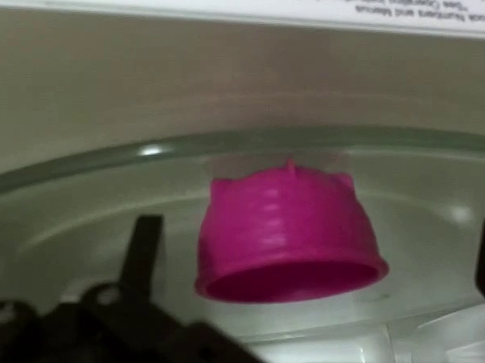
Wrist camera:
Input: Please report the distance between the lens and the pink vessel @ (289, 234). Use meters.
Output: about 0.165 m
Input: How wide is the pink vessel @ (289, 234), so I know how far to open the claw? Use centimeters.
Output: about 5.3 cm
